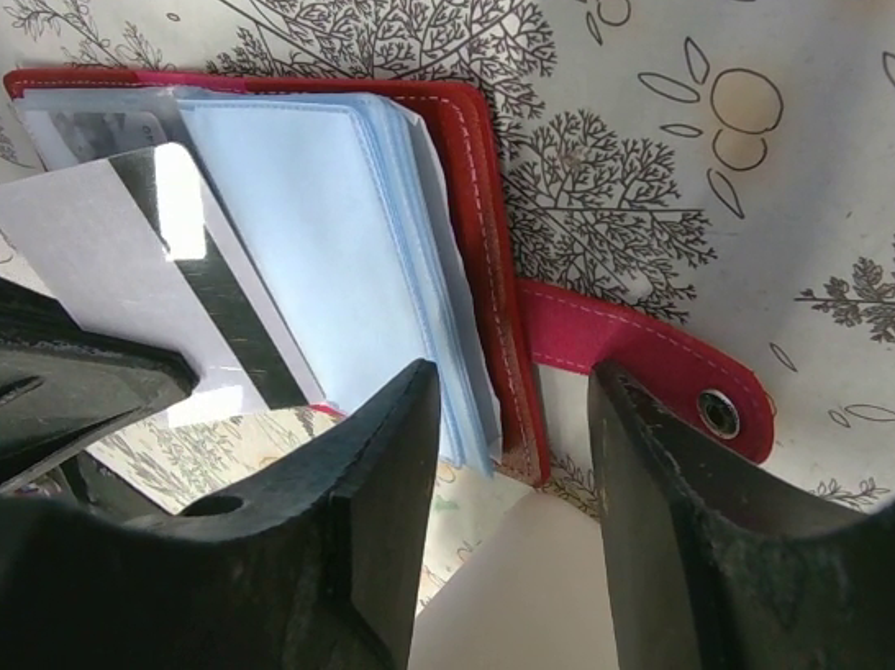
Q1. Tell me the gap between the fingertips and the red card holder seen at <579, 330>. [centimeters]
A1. 1.7 cm.

